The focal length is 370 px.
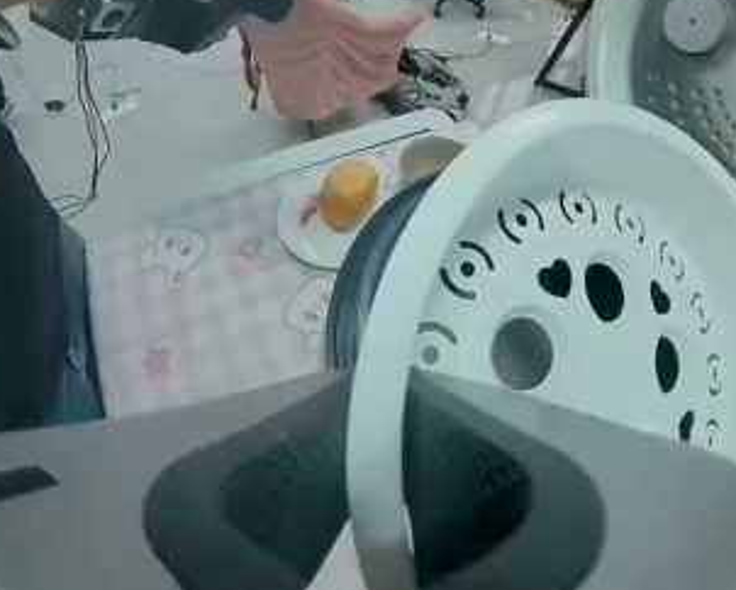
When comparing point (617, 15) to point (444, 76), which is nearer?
point (617, 15)

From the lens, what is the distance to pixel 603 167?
121mm

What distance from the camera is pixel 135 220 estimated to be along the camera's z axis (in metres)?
0.471

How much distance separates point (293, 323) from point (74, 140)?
6.765ft

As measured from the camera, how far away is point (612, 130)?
0.111 metres

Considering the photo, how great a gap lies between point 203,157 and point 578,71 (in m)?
2.305

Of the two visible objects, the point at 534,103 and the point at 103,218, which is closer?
the point at 103,218

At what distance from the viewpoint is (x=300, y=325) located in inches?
16.91

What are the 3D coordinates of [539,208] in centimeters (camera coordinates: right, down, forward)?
(6.4, -3.0, 12.6)

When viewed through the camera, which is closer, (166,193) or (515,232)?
(515,232)

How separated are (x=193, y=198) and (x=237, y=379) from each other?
263 mm

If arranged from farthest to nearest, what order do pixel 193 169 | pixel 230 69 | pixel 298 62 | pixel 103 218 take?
pixel 230 69, pixel 193 169, pixel 298 62, pixel 103 218

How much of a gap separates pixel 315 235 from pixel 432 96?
1.501 meters

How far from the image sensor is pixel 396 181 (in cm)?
51.0

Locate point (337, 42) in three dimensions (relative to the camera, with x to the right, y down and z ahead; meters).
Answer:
(-0.112, -0.806, 1.005)

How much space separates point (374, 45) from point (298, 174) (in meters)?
0.904

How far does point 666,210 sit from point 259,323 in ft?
1.303

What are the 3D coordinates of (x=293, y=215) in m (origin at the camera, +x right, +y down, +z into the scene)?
(-0.100, -0.103, 0.480)

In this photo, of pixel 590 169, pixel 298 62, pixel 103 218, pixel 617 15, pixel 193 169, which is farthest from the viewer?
pixel 193 169

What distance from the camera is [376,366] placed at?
0.351 ft

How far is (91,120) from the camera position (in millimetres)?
1647

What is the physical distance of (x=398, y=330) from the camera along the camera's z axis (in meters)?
0.106

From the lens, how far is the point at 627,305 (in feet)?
0.441
